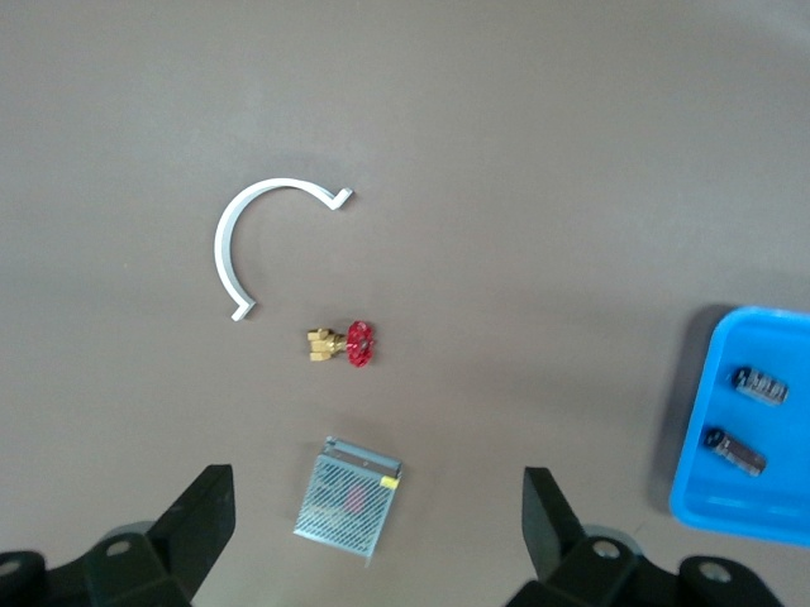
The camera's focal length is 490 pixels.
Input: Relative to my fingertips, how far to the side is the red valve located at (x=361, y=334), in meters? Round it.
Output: The arm's lateral step to align the jaws with the red valve located at (x=361, y=334) is 0.04 meters to the left.
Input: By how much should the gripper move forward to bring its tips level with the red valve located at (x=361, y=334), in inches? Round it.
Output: Projected onto the approach axis, the distance from the fingertips to the red valve located at (x=361, y=334) comes to 15 inches.
